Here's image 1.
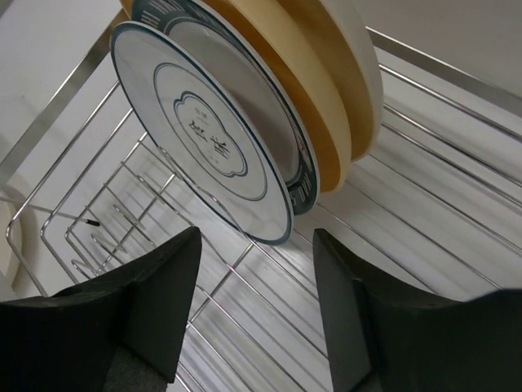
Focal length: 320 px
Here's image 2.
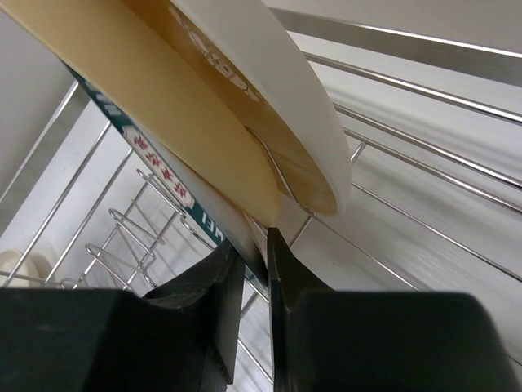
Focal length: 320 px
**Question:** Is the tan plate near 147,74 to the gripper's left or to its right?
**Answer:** left

